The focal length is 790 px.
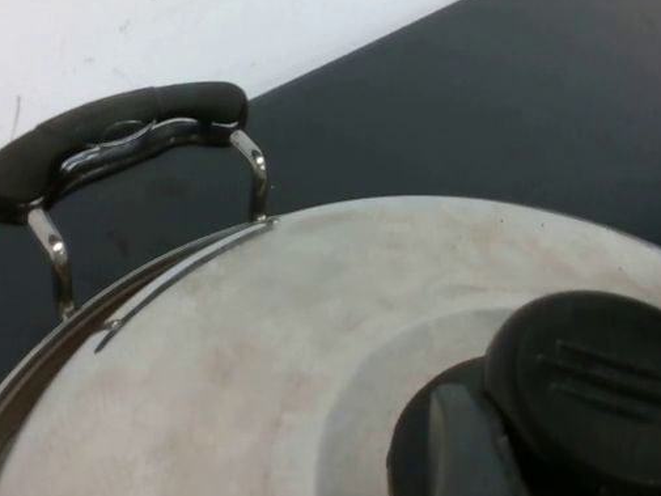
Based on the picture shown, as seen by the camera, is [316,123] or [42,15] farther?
[316,123]

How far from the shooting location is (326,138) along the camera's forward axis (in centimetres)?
47.2

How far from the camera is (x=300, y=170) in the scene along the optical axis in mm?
447

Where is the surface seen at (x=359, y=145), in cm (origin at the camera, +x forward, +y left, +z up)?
(47.2, -1.7, 6.1)

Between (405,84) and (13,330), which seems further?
(405,84)

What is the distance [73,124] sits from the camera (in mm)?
167

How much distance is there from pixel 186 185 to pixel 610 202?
24.2 cm

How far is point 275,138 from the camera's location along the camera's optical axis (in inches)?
18.32

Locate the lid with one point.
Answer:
[251, 363]

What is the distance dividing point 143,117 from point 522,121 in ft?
1.232

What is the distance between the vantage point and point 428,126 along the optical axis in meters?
0.495

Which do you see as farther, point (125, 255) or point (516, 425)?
point (125, 255)

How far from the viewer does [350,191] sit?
439mm

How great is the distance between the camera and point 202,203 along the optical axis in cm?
42.3

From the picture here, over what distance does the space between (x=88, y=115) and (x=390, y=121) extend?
34.0cm

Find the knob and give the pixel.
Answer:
[610, 388]

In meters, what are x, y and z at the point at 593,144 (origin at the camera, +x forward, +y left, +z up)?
(0.501, -0.163, 0.064)

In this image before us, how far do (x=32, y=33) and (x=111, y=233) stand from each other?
105 mm

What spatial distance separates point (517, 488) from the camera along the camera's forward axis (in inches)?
3.31
